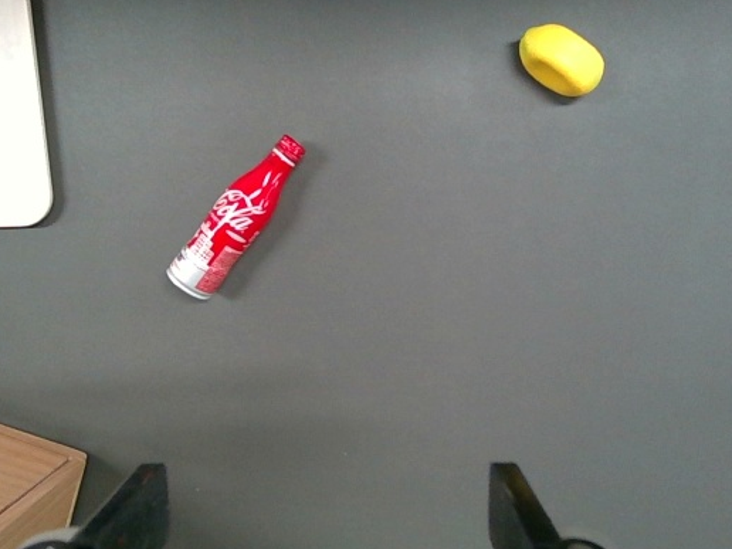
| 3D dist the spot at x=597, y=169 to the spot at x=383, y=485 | 0.423 meters. |
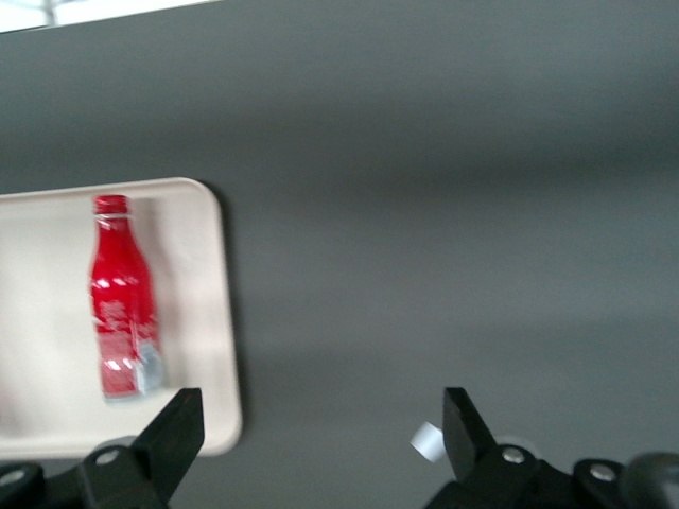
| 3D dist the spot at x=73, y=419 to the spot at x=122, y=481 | 0.419 meters. |
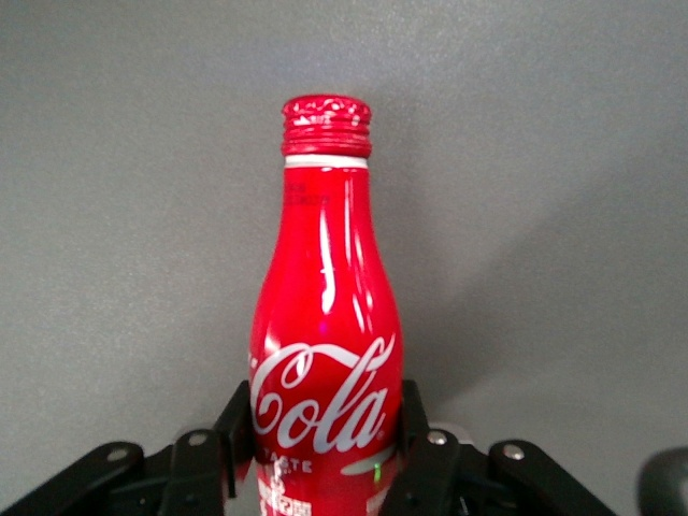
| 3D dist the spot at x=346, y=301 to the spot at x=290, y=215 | 0.031 meters. |
